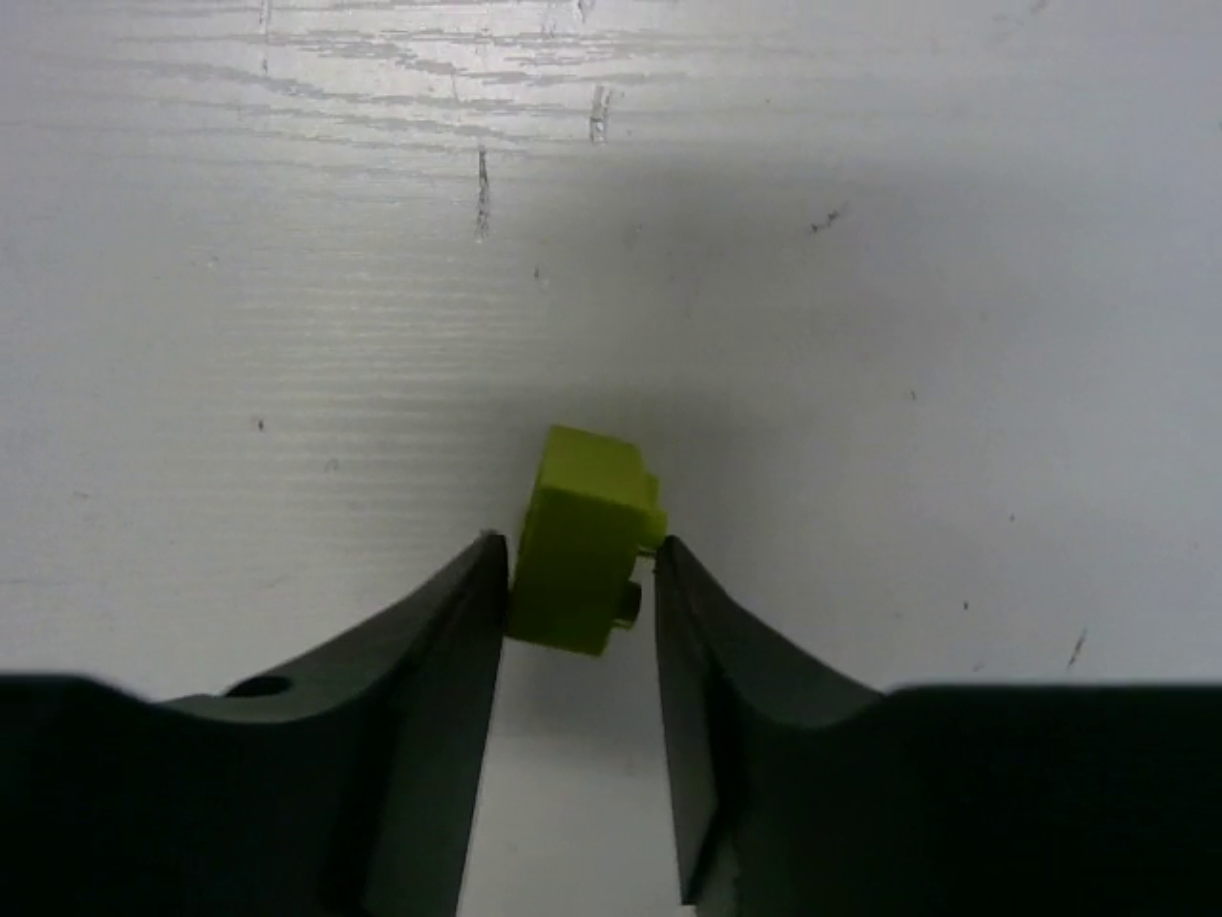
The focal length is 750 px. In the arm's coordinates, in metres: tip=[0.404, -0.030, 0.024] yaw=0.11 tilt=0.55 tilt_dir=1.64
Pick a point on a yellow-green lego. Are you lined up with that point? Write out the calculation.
Yellow-green lego: pixel (579, 526)
Going straight down, the gripper lands at: (579, 553)
Gap right in the picture ~ 0.001 m
Gap up in the picture ~ 0.014 m
Picture right, in the arm's axes = (cos(yaw), sin(yaw)) = (cos(0.11), sin(0.11)) = (0.994, 0.110)
Picture up, in the arm's axes = (-sin(yaw), cos(yaw)) = (-0.110, 0.994)
Move = gap right * picture right + gap up * picture up = 0.001 * (0.994, 0.110) + 0.014 * (-0.110, 0.994) = (-0.001, 0.014) m
Target = tip + move = (0.404, -0.030) + (-0.001, 0.014) = (0.403, -0.016) m
Length of the move = sqrt((-0.001)**2 + 0.014**2) = 0.014 m
Lined up (within 0.02 m)? 0.014 < 0.02, so yes
